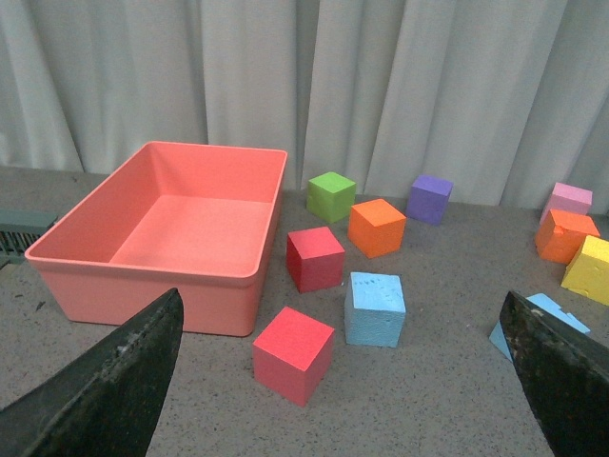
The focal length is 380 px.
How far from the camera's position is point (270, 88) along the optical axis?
0.634 m

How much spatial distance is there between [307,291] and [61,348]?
289 millimetres

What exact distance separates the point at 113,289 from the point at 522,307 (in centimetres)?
38.4

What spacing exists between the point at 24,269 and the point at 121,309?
214 millimetres

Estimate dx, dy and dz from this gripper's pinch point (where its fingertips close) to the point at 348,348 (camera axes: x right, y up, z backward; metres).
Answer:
(0.041, -0.112, -0.330)

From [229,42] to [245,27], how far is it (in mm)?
33

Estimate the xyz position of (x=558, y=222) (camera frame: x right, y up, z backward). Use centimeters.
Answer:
(38.9, 1.8, -57.7)

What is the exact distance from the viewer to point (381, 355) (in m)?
0.427

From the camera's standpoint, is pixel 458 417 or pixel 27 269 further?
pixel 27 269

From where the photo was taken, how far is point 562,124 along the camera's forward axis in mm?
641

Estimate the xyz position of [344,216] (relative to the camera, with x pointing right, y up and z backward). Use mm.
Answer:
(72, 31, -673)

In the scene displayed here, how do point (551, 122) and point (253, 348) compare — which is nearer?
point (253, 348)

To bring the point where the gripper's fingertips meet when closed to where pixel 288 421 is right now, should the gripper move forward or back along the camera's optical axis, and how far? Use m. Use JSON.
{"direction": "forward", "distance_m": 0.253}

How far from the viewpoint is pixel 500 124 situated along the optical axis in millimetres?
639

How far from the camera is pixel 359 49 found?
608 millimetres

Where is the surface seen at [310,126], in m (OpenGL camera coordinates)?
(0.012, 0.188, -0.662)

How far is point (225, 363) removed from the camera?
40.4 cm

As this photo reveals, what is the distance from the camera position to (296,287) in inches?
20.12

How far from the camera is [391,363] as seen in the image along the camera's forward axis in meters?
0.419

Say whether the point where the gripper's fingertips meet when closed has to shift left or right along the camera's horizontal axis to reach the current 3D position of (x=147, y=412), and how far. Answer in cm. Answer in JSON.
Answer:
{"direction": "left", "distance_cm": 4.4}

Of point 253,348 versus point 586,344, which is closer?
point 586,344

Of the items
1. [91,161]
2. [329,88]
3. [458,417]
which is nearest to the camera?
[458,417]

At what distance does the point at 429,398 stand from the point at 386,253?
0.246 m

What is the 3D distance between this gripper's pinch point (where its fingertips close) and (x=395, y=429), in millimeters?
311

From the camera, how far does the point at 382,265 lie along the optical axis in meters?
0.564

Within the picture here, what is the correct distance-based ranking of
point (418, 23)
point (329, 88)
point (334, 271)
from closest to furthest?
point (334, 271) → point (418, 23) → point (329, 88)

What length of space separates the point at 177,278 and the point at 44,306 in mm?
221
